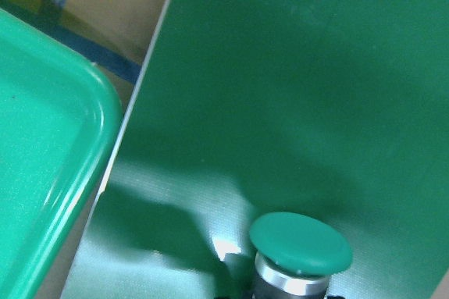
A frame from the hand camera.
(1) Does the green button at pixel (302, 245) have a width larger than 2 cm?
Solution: yes
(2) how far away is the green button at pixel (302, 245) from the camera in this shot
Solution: approx. 0.130 m
